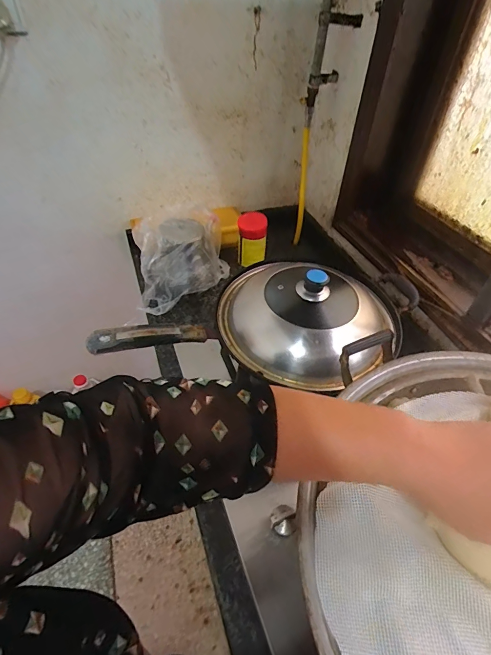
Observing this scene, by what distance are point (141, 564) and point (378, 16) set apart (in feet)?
5.131

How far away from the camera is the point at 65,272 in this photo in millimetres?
1127

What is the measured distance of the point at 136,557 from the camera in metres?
1.151

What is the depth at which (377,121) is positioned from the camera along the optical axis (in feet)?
2.620

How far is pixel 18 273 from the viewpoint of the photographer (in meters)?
1.085

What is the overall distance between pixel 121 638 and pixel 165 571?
3.462ft

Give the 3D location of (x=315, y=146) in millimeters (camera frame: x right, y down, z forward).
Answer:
(203, -524, 1042)

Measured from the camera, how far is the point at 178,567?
44.72 inches

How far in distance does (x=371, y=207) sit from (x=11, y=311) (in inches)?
44.97

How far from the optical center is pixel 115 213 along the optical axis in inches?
38.36

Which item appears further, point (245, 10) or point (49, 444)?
point (245, 10)

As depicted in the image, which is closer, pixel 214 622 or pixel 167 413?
pixel 167 413

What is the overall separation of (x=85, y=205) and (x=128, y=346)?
0.587m

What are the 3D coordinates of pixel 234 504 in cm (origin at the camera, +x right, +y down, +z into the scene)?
(-2.2, 35.5, 72.0)

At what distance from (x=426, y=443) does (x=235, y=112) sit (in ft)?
3.113

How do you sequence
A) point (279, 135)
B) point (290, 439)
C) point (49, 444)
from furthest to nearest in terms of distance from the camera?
point (279, 135), point (290, 439), point (49, 444)

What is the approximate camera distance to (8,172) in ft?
2.679

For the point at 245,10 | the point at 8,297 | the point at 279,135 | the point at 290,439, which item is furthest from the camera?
the point at 8,297

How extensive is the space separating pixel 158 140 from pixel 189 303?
43.0 cm

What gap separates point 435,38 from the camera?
71.8 centimetres

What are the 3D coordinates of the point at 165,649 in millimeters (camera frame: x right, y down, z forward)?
(-220, 888, 991)

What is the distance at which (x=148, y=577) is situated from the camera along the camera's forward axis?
1.111m
